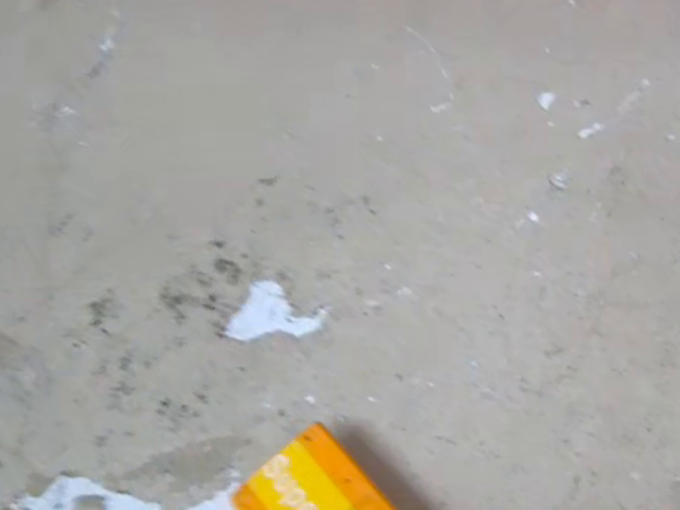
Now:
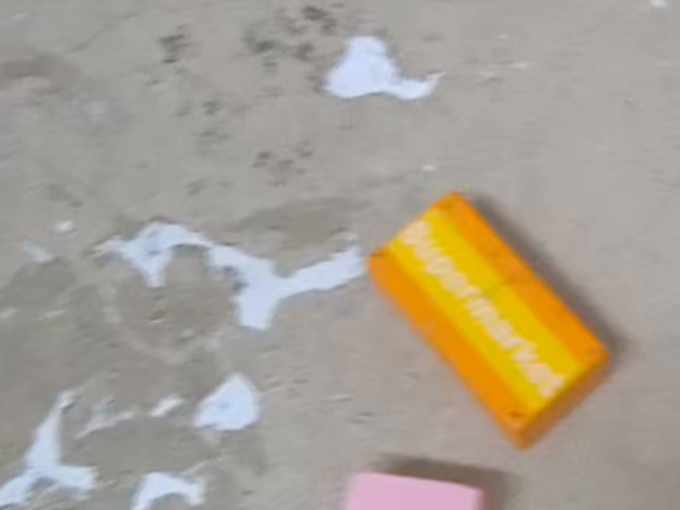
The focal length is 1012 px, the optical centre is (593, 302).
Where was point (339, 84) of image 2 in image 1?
[238, 328]
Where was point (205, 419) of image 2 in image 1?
out of view
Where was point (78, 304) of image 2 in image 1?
out of view
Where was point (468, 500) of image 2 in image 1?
out of view
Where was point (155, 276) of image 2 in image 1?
out of view
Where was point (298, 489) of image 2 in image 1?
out of view
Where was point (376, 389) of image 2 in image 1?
out of view
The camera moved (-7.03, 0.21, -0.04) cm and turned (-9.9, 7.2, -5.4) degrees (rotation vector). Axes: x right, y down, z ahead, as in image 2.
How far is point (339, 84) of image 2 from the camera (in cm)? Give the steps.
Match in image 1: (238, 328)
Lens distortion: small, but non-square pixels can throw off triangulation
Depth by eye ≈ 28.6 cm
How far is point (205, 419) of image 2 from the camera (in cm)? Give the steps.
Match in image 1: out of view, so can't triangulate
Depth by eye ≈ 24.5 cm
